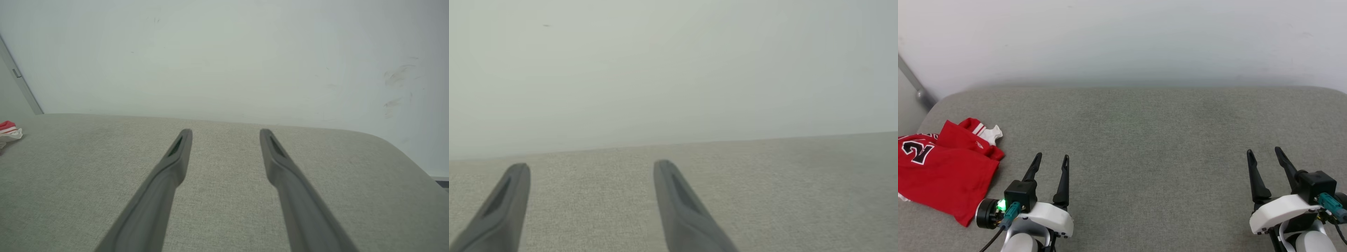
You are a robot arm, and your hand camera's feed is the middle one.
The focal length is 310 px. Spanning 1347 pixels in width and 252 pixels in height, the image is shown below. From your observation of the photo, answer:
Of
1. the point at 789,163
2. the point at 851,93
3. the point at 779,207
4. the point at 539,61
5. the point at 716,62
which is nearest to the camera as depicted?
the point at 779,207

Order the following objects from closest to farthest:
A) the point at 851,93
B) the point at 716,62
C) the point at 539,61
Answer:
the point at 539,61
the point at 716,62
the point at 851,93

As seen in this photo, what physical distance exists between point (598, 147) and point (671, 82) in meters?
0.189

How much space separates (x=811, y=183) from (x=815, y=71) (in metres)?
0.374

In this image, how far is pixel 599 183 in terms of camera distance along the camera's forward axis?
356 mm

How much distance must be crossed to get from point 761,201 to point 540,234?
231 mm

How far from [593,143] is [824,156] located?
38.3 centimetres

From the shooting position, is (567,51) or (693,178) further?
(567,51)

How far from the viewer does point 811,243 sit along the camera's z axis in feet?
0.995

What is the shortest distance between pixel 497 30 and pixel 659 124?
340 mm

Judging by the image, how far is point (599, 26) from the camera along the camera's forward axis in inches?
20.94

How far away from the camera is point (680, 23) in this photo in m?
0.575

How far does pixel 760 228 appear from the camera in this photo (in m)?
0.313

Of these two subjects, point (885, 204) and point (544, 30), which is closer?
point (885, 204)

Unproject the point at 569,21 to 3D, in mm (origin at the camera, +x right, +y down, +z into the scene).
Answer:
(-172, -175, 513)

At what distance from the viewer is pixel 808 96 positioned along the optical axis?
2.383 feet

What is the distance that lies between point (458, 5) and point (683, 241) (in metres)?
0.548

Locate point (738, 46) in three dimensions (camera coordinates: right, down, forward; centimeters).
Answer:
(11.4, -14.6, 62.8)

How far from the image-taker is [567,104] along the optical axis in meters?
0.564

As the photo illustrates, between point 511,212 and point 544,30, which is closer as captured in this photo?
point 511,212

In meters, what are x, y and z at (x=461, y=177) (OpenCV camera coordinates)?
(-0.263, 0.064, 0.347)

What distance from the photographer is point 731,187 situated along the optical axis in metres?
0.375

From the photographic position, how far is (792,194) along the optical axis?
1.228 feet
